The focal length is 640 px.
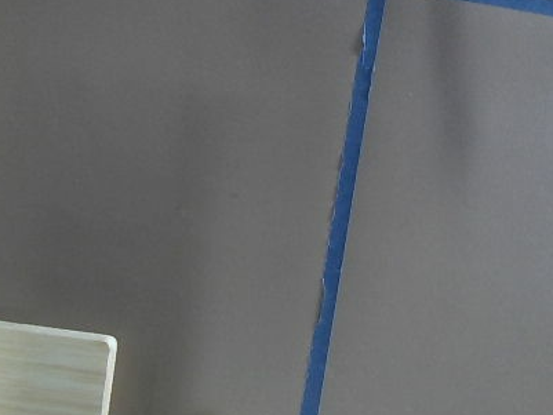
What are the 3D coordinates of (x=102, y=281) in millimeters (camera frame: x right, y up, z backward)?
(-100, -43, -369)

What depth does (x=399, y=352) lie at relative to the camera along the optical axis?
0.37m

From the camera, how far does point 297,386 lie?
0.37 meters

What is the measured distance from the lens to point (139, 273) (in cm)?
36.9

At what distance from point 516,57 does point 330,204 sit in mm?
141

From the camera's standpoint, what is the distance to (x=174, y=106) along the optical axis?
371mm

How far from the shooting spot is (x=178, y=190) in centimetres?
37.0

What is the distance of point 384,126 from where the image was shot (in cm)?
37.2

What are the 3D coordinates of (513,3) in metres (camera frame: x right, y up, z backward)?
(0.140, 0.121, -0.374)

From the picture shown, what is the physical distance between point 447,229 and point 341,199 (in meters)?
0.07

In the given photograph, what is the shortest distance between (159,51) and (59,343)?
174 millimetres

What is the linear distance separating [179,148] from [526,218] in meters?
0.21

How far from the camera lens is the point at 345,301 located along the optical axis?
0.37 m

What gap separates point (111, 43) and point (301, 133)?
0.12 m

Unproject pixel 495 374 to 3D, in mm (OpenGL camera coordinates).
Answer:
(129, -98, -372)

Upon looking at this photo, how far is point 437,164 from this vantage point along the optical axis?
0.37 metres

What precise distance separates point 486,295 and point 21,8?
1.039 ft

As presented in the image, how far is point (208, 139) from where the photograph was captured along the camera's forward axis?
0.37m
